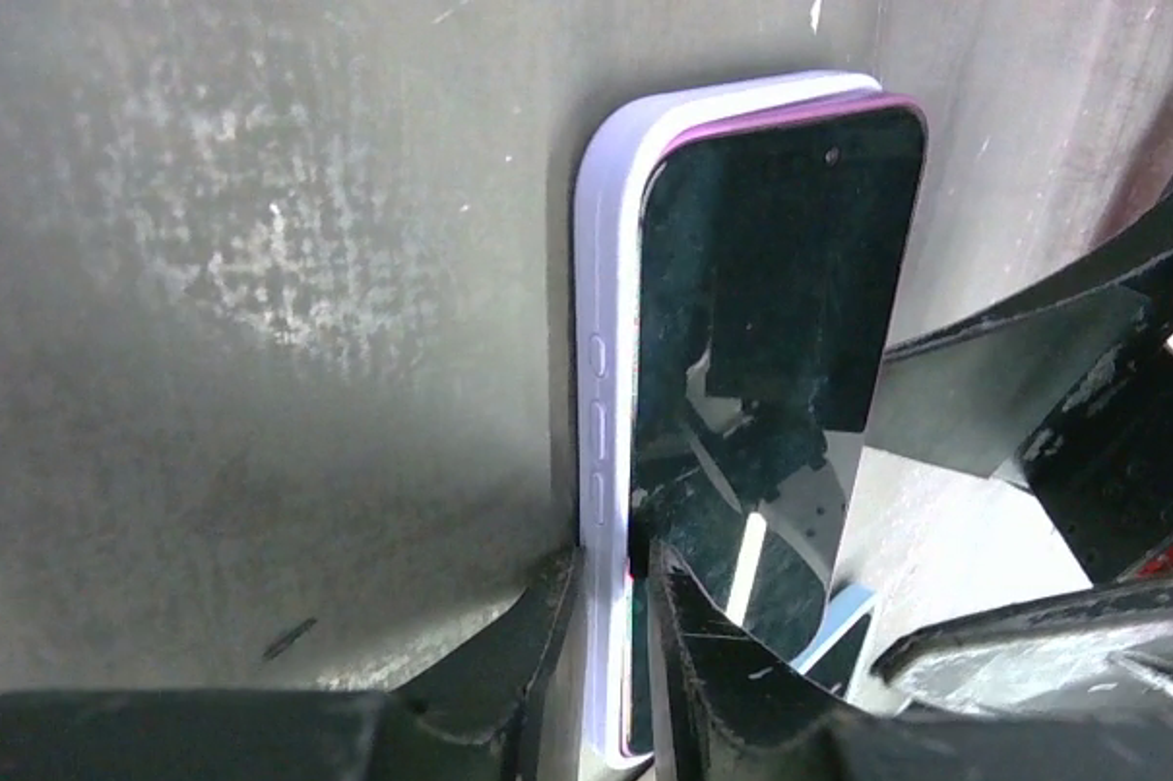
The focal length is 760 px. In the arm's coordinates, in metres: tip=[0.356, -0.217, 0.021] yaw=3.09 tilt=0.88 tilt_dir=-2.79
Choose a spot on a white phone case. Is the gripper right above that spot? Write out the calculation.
White phone case: pixel (634, 136)
Spot straight below the gripper: (613, 563)
Error right in the image ≈ 0.001 m
Error up in the image ≈ 0.079 m
Image right, in the arm's axes = (cos(yaw), sin(yaw)) = (cos(3.09), sin(3.09)) = (-0.999, 0.052)
Image up, in the arm's axes = (-sin(yaw), cos(yaw)) = (-0.052, -0.999)
Move = error right * image right + error up * image up = 0.001 * (-0.999, 0.052) + 0.079 * (-0.052, -0.999) = (-0.005, -0.079) m
New position = tip + move = (0.356, -0.217) + (-0.005, -0.079) = (0.351, -0.296) m
Distance to move = sqrt((-0.005)^2 + (-0.079)^2) = 0.079 m
Lined up (within 0.02 m)? 0.079 >= 0.02, so no
